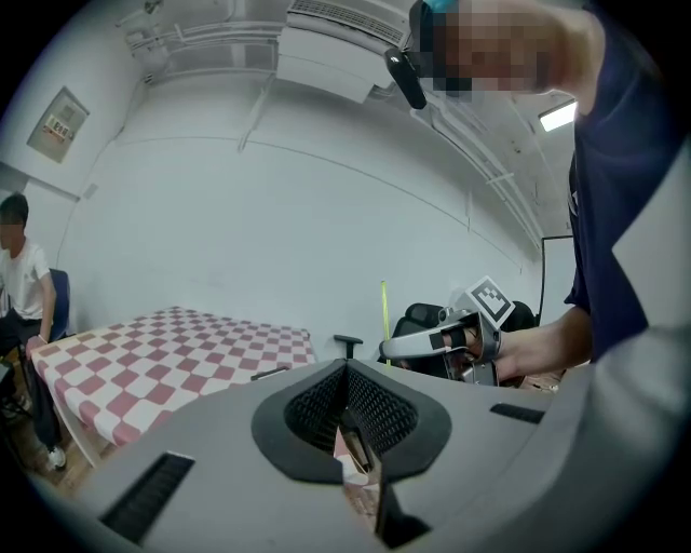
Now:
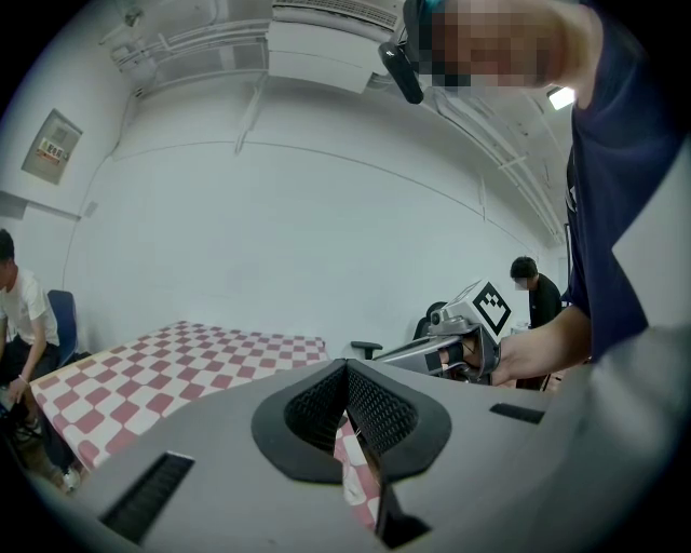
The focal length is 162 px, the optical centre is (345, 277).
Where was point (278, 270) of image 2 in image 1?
[270, 264]
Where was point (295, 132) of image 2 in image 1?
[296, 135]
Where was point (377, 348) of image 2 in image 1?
[358, 342]
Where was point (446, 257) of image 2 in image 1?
[428, 263]
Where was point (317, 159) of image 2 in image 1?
[315, 163]
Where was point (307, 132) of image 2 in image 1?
[307, 136]
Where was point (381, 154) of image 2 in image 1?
[375, 163]
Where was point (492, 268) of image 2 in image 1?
[474, 276]
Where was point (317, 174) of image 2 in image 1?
[314, 177]
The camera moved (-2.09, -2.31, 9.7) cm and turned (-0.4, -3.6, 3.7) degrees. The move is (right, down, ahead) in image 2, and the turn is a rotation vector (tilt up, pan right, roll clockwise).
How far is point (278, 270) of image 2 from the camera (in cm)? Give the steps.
In image 1: (270, 264)
Lens distortion: small
Corrected for the turn = (270, 264) rotated by (0.4, 3.6, -3.7) degrees = (281, 268)
Parallax in x = 281 - 278 = 3 px, too small to triangulate
Depth ≈ 101.0 cm
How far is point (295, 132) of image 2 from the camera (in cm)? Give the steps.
In image 1: (296, 135)
Lens distortion: too large to triangulate
Depth ≈ 102.3 cm
